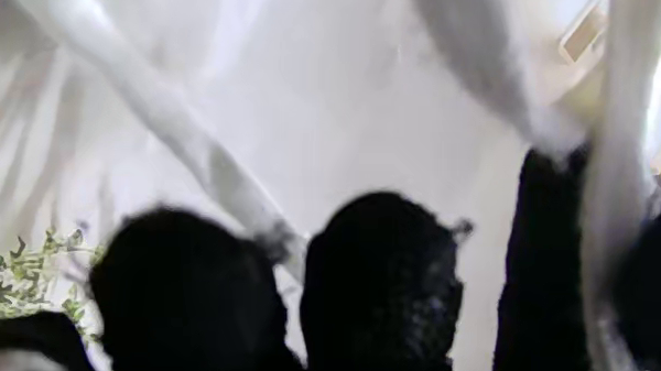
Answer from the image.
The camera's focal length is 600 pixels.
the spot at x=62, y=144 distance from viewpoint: 17.4 in.
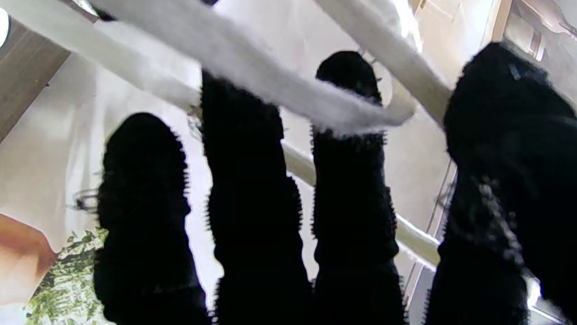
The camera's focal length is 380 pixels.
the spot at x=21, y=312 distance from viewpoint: 16.2 in.
